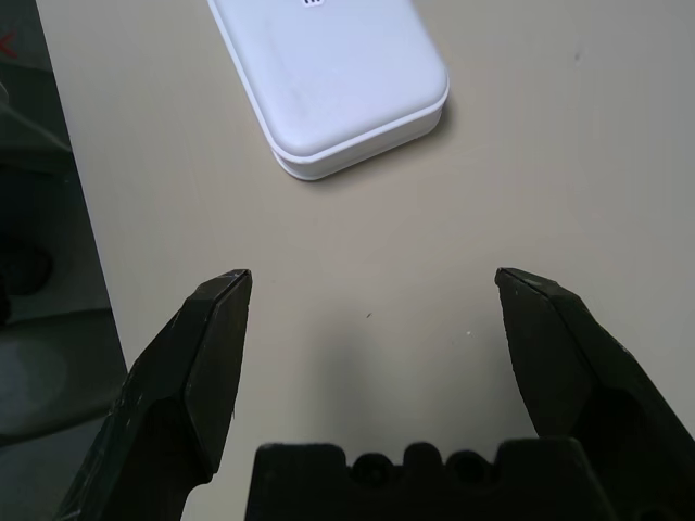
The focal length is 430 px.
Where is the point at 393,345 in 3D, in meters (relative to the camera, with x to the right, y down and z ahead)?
(0.024, 0.040, 0.198)

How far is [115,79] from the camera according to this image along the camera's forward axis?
22.5cm

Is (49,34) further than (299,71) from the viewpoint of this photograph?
Yes

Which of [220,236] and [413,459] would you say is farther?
[220,236]

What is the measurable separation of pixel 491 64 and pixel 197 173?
16.0 centimetres

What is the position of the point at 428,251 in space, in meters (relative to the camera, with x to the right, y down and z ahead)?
(0.042, -0.004, 0.205)

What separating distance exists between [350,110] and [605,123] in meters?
0.129

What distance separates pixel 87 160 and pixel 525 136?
22.3 cm

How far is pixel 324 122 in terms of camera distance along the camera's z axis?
7.59 inches

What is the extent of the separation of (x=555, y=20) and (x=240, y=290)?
0.219m

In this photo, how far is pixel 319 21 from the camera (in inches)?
8.08

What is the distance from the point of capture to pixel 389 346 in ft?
0.650

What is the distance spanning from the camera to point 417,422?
192 millimetres

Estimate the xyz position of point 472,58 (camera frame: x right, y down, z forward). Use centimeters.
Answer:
(6.8, -10.3, 21.8)

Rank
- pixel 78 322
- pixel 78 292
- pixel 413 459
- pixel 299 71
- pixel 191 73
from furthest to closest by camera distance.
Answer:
1. pixel 78 292
2. pixel 78 322
3. pixel 191 73
4. pixel 299 71
5. pixel 413 459

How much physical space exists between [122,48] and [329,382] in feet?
0.676

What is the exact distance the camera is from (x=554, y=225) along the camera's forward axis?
0.669ft

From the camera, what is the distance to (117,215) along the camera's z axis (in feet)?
0.703

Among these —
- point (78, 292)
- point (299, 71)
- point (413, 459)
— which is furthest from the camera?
point (78, 292)

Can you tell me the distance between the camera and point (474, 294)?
20.1 centimetres

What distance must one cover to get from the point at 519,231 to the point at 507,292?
0.098 metres

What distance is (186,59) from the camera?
22.5 cm

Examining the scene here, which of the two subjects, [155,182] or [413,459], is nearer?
[413,459]
